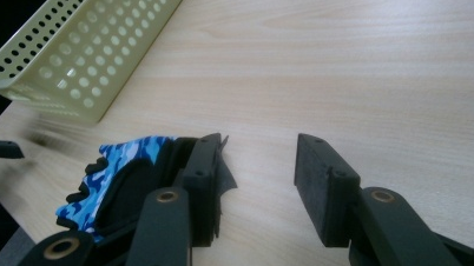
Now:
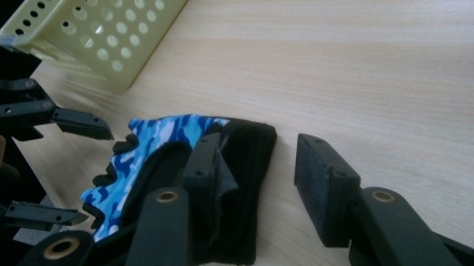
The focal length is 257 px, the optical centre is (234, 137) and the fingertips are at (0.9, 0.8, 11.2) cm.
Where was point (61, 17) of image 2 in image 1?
[40, 64]
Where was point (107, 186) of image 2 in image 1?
[80, 201]
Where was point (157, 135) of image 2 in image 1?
[124, 155]
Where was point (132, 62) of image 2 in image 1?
[102, 99]
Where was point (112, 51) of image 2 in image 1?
[84, 90]
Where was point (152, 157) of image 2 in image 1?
[120, 173]
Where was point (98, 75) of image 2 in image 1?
[70, 112]
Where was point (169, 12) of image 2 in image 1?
[133, 56]
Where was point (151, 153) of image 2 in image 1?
[119, 170]
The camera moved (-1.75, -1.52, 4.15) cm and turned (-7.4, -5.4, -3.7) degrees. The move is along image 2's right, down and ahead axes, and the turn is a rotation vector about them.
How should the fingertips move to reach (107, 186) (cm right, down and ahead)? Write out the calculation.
Match in image 1: (80, 201)
Lens distortion: small
With the camera's turn undone = (80, 201) rotated by (7.4, 5.4, 3.7) degrees = (111, 156)
Shift in y = 156 - 186 = -30 px
Pixels from centre = 156 - 137 = 19 px
Depth = (focal length * move down - pixels from centre * move ahead) / shift = (257 * (-1.52) - 19 * 4.15) / (-30) = (-390.64 - 78.85) / (-30) = -469.49 / (-30) = 15.6 cm
Right of the camera = (x - centre x) * depth / focal length = (107 - 234) * 15.6 / 257 = -7.7 cm
Down from the camera = (y - centre y) * depth / focal length = (186 - 137) * 15.6 / 257 = 3.0 cm
From the fingertips = (right, down, depth) - fingertips = (-7.7, 3.0, 15.6) - (0.9, 0.8, 11.2) = (-8.6, 2.2, 4.4) cm
Between the fingers? no
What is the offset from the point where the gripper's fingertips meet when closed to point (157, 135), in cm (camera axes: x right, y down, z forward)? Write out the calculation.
Match in image 1: (124, 155)
Lens distortion: small
With the camera's turn undone = (124, 155) rotated by (7.4, 5.4, 3.7) degrees = (152, 116)
Shift in y = 116 - 135 = -19 px
Pixels from centre = 116 - 137 = -21 px
Depth = (focal length * move down - pixels from centre * move ahead) / shift = (257 * (-1.52) - (-21) * 4.15) / (-19) = (-390.64 - (-87.15)) / (-19) = -303.49 / (-19) = 16.0 cm
Right of the camera = (x - centre x) * depth / focal length = (157 - 234) * 16.0 / 257 = -4.8 cm
Down from the camera = (y - centre y) * depth / focal length = (135 - 137) * 16.0 / 257 = -0.1 cm
From the fingertips = (right, down, depth) - fingertips = (-4.8, -0.1, 16.0) - (0.9, 0.8, 11.2) = (-5.7, -0.9, 4.8) cm
Between the fingers? no
